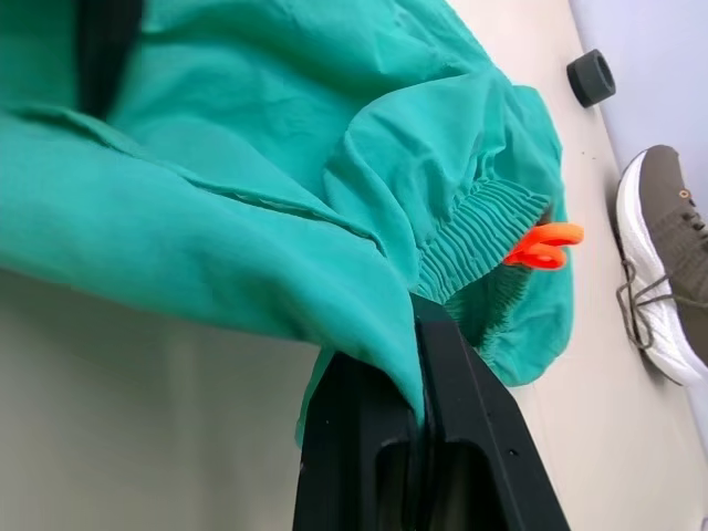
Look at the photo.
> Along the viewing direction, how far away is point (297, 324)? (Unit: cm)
6.5 centimetres
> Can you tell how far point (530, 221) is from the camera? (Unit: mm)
135 millimetres
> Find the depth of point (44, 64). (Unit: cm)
11.0 centimetres
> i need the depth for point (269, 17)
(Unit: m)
0.128 metres
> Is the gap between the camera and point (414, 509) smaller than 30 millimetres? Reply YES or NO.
NO
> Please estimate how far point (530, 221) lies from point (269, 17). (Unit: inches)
3.9 inches
